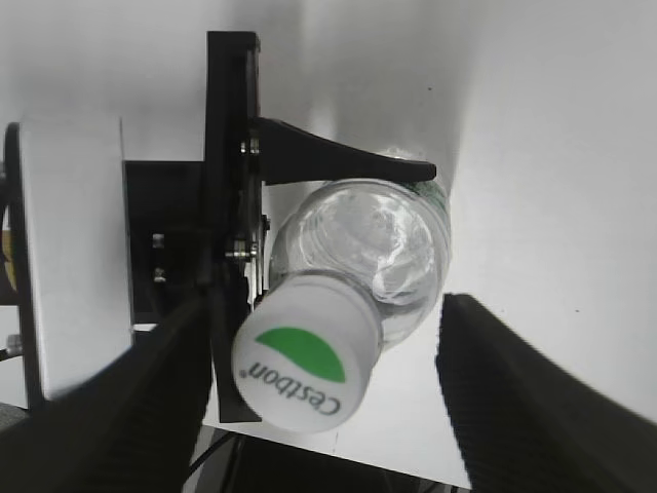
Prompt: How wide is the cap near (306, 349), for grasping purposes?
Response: 0.031 meters

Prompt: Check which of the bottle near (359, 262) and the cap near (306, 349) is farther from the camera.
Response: the bottle

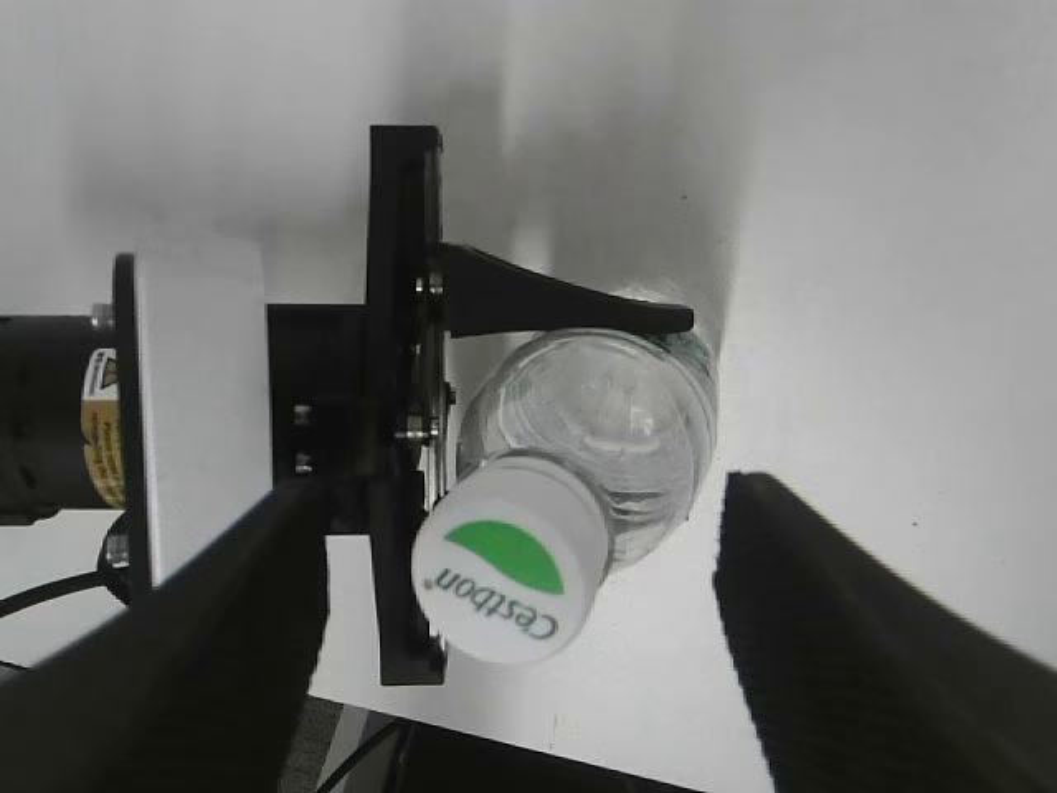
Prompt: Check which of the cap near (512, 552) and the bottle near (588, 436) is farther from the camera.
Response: the bottle

